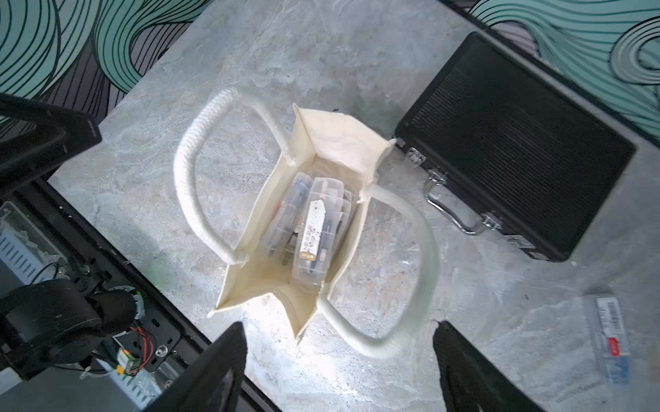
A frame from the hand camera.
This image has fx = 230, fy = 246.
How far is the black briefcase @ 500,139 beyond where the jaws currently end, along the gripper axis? 30 cm.
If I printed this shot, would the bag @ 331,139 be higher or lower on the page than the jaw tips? Higher.
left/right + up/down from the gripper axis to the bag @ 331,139 Left by 1 cm, up by 2 cm.
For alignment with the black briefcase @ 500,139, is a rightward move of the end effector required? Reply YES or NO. YES.
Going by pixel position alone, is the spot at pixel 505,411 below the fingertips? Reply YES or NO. YES.
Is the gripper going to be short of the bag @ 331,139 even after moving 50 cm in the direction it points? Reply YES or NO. NO.
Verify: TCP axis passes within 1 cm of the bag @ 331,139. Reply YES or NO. NO.
